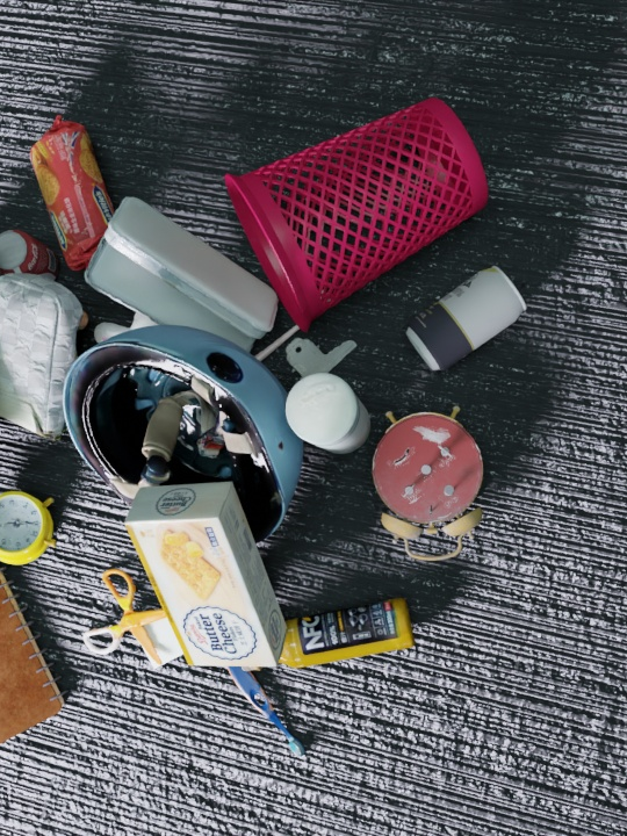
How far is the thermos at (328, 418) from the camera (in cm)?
106.7
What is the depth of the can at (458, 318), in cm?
112.4
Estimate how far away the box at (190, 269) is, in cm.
117.6
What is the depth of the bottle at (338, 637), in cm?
114.2
